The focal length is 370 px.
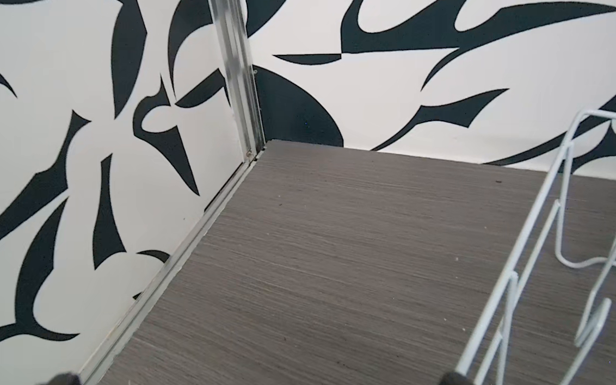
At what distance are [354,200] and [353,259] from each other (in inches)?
3.59

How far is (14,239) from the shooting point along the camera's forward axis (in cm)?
28.6

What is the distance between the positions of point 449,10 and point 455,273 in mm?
281

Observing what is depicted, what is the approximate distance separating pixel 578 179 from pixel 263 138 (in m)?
0.422

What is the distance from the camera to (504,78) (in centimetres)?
47.7

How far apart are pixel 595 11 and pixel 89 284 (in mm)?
590

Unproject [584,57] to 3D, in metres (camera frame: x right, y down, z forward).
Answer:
(0.290, -0.136, 0.444)

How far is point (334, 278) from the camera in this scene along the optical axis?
380 millimetres

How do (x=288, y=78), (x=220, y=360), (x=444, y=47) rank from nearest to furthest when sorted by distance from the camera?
(x=220, y=360)
(x=444, y=47)
(x=288, y=78)

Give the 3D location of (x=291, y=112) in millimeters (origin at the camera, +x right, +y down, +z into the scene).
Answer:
(-30, -121, 592)

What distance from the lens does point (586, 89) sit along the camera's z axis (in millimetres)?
460

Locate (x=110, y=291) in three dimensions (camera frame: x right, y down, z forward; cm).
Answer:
(-23.1, 10.9, 39.5)

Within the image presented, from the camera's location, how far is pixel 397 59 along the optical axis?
1.639 ft

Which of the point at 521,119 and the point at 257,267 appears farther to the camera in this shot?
the point at 521,119

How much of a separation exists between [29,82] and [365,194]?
0.376 m

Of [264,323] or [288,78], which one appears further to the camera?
[288,78]

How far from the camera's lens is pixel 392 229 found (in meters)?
0.426

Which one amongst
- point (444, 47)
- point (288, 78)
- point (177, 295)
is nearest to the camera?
point (177, 295)

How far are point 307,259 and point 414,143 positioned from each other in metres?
0.255

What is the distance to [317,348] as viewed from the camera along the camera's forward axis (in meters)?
0.325

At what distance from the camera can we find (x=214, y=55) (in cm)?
51.8

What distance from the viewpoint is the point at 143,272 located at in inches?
17.42

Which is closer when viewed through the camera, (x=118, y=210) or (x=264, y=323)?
(x=264, y=323)
